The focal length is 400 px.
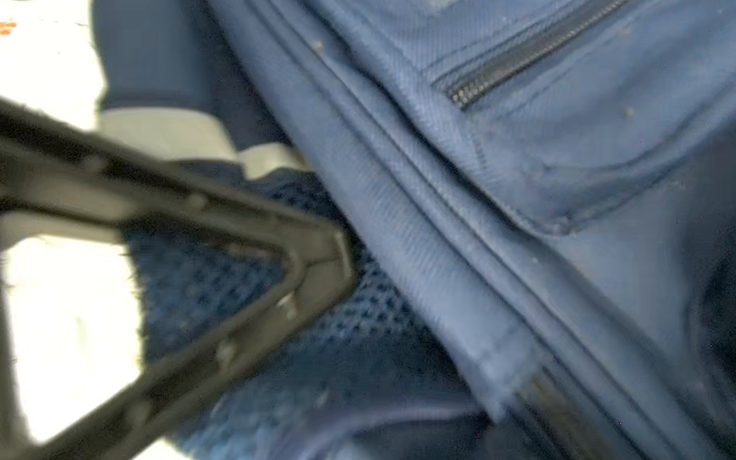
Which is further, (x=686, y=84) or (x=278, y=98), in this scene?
(x=278, y=98)

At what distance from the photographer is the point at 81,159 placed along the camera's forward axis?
6.7 cm

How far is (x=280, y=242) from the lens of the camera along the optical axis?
80 mm

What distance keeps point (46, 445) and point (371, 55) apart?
8.4 cm

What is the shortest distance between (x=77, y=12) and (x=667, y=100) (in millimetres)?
322

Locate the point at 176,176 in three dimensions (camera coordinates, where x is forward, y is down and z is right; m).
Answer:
(0.074, -0.008, -0.032)

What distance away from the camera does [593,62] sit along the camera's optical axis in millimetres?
87

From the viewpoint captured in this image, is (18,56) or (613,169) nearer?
(613,169)

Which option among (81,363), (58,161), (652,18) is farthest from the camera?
(81,363)

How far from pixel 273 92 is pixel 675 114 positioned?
3.58 inches

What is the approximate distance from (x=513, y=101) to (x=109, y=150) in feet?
0.249

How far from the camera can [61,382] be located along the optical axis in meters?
0.189

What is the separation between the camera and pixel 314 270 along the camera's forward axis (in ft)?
0.267

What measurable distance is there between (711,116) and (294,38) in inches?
3.64

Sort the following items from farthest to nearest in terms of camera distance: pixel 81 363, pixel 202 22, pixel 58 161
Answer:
pixel 81 363 → pixel 202 22 → pixel 58 161

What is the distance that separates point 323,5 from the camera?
0.102 meters

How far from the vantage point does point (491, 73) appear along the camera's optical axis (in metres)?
0.090

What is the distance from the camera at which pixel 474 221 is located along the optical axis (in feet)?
0.252

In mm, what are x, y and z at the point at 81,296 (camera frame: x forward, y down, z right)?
(203, 31, -134)

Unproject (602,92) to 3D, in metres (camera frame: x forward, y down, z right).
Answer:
(0.085, -0.028, 0.051)

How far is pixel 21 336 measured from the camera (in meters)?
0.202

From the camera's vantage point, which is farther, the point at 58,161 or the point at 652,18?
the point at 652,18

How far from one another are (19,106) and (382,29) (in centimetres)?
6.7
